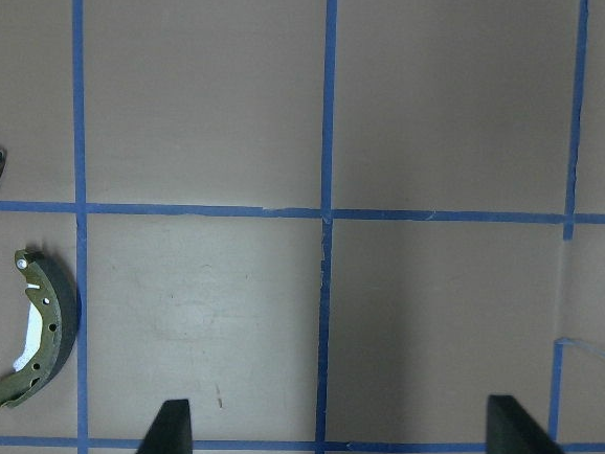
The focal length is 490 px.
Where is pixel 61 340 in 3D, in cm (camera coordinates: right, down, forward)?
(-22.9, 10.8, 45.6)

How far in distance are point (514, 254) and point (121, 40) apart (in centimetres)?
43.7

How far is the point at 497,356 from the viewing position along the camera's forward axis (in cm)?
49.6

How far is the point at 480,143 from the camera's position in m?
0.480

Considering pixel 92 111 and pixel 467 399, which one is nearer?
pixel 92 111

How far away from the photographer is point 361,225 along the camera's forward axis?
48.2 centimetres

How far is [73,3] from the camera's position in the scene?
0.458 m

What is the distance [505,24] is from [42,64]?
0.445m

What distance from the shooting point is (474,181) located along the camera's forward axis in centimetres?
48.2

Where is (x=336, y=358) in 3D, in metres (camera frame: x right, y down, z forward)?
(0.034, 0.133, 0.490)

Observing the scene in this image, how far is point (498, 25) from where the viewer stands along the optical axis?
472 millimetres

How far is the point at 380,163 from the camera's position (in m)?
0.478

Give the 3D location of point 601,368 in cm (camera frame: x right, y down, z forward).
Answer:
(30.8, 14.6, 50.0)

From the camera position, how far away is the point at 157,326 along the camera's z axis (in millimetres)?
482

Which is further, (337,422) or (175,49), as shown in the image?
(337,422)

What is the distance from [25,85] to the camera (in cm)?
46.2

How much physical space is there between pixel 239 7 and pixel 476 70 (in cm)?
23.6

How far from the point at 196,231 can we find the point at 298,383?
0.185 m

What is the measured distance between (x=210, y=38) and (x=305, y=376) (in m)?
0.345

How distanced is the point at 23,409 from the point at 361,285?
0.364 meters
